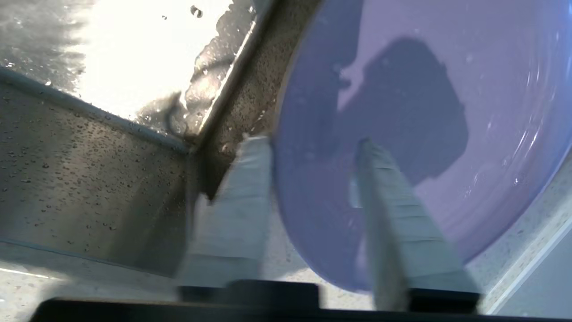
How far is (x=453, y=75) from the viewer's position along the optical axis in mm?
161

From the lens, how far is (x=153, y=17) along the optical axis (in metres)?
0.32

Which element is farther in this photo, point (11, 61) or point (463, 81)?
point (11, 61)

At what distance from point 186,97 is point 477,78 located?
0.30 meters

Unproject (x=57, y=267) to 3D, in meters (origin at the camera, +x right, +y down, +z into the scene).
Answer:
(-0.128, 0.058, 0.158)

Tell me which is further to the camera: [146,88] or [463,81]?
[146,88]

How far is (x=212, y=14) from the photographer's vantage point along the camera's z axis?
13.11 inches

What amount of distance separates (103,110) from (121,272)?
0.24m

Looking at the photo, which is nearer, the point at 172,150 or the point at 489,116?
the point at 489,116

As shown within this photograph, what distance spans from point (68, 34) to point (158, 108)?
0.11m

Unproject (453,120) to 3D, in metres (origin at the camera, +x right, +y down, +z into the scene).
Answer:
(0.103, -0.026, 0.176)

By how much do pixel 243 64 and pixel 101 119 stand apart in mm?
177

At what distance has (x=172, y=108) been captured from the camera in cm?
35.7

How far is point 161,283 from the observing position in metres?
0.18

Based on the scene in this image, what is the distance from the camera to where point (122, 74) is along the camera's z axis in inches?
12.92

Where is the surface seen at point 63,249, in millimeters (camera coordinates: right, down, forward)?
(-139, 54, 175)

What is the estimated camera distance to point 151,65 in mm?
334

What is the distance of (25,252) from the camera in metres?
0.15

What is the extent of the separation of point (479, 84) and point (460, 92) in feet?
0.05

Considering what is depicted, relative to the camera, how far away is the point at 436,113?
16.8 centimetres

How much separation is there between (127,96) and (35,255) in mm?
229
